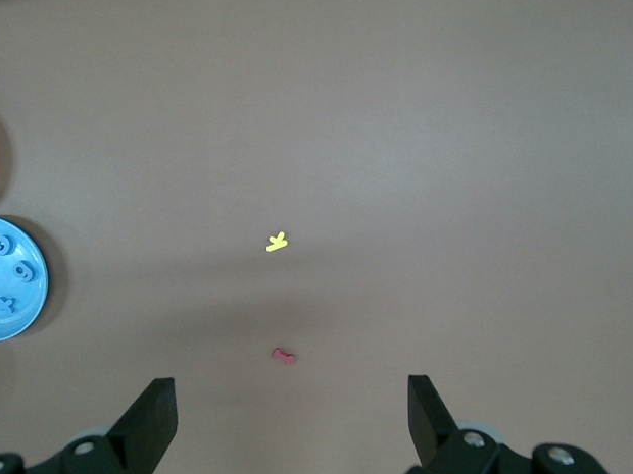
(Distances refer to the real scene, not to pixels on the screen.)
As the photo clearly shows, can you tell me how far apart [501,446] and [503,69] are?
604mm

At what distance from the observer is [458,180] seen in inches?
23.29

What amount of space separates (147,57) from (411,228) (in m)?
0.475

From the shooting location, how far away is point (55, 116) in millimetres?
604

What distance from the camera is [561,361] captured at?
1.997 ft

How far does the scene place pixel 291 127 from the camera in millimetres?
594

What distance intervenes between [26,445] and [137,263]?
369 mm

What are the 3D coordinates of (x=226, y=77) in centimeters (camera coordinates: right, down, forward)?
(-13.5, -23.8, 59.1)

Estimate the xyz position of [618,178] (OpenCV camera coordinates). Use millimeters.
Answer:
(450, -87, 583)

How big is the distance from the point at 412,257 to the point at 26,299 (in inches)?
24.07

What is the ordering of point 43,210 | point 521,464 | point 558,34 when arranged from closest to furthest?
point 521,464 → point 558,34 → point 43,210

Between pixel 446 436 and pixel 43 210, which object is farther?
pixel 43 210

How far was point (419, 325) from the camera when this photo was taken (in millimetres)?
612

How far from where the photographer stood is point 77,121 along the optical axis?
60.4cm

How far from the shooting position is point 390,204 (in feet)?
1.961

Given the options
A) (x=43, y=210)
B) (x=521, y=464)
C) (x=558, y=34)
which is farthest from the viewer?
(x=43, y=210)

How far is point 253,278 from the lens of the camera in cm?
61.4

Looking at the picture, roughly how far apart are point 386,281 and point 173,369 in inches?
14.50

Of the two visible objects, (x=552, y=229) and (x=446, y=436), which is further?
(x=552, y=229)

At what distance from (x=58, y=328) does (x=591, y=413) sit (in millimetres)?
860

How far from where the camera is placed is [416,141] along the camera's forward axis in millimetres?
589

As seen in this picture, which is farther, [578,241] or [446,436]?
[578,241]

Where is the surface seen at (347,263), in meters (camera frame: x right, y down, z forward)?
(0.048, 0.041, 0.607)
